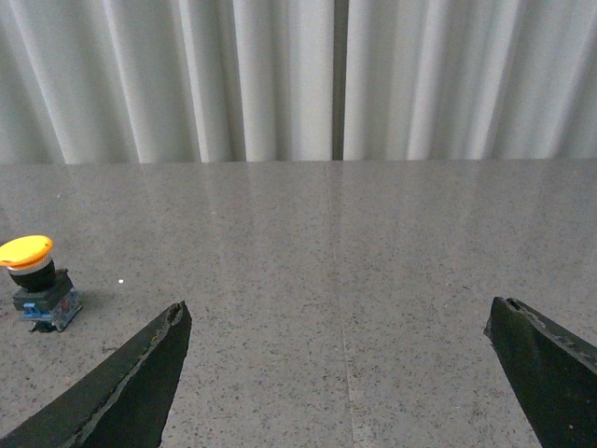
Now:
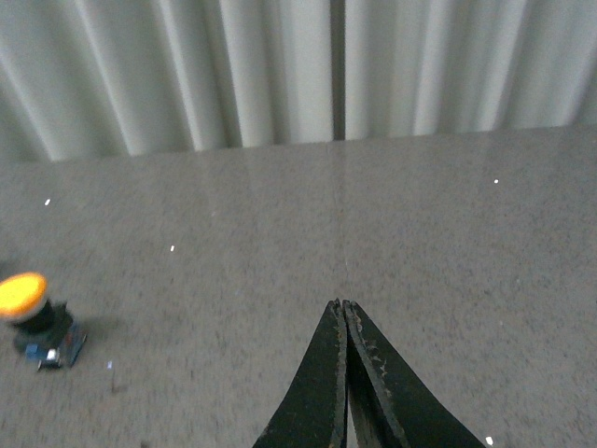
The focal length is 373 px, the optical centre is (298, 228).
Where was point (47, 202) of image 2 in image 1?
[57, 196]
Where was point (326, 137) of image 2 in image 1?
[324, 157]
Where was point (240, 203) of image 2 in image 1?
[239, 206]
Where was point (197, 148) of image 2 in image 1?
[203, 160]
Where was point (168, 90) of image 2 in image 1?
[181, 105]
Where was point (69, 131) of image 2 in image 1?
[85, 137]
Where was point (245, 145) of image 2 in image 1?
[249, 160]
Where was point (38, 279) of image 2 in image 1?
[45, 240]
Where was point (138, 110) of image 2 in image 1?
[151, 122]
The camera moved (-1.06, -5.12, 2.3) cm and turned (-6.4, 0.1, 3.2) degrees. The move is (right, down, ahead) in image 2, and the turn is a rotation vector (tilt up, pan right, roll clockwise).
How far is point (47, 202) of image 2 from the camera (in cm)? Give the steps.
Match in image 1: (57, 196)
Lens distortion: small
With the camera's turn undone = (57, 196) rotated by (6.4, -0.1, -3.2) degrees = (50, 167)
Shift in y = 167 - 202 = -35 px
Pixels from centre = 167 - 228 = -61 px
Depth = (focal length · move down - pixels from centre · move ahead) / shift = (373 · (-5.12) - (-61) · 2.3) / (-35) = (-1909.76 - (-140.3)) / (-35) = -1769.46 / (-35) = 50.6 cm
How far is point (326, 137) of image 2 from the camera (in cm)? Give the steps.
Match in image 1: (324, 157)
Lens distortion: small
With the camera's turn undone = (324, 157) rotated by (6.4, -0.1, -3.2) degrees = (319, 111)
Shift in y = 111 - 137 = -26 px
Pixels from centre = 111 - 228 = -117 px
Depth = (focal length · move down - pixels from centre · move ahead) / shift = (373 · (-5.12) - (-117) · 2.3) / (-26) = (-1909.76 - (-269.1)) / (-26) = -1640.66 / (-26) = 63.1 cm
